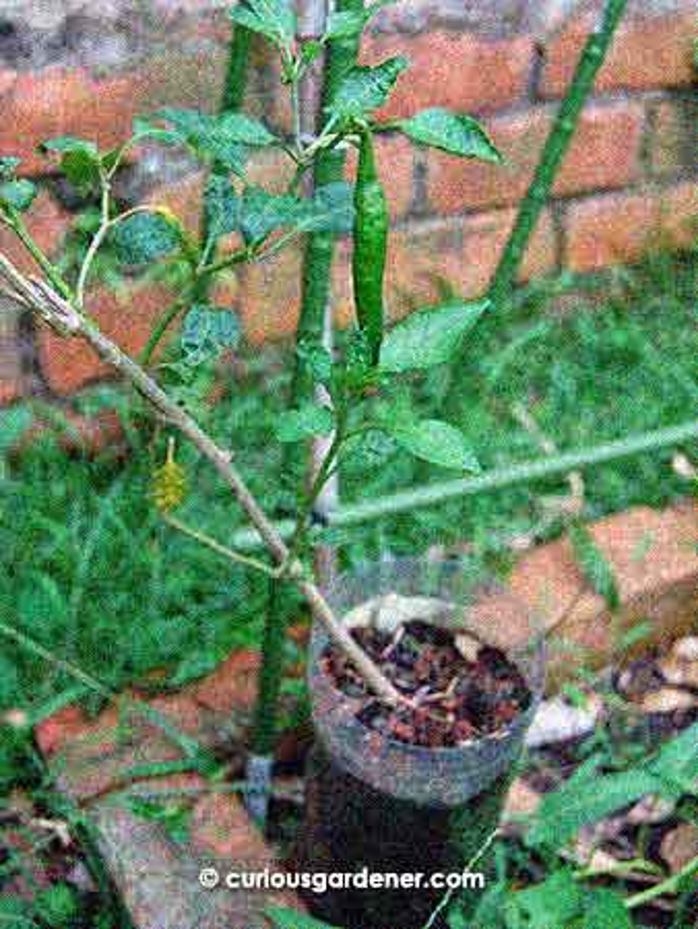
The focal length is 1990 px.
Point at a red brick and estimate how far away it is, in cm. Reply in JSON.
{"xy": [445, 261], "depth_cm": 146.0}
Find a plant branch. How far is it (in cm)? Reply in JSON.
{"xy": [96, 240], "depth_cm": 84.8}
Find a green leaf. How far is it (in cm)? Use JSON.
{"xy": [587, 802], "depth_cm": 101.9}
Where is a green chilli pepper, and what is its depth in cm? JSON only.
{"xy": [370, 246], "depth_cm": 84.2}
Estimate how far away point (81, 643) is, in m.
1.204
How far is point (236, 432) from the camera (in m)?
1.377
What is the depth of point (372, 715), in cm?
104.5
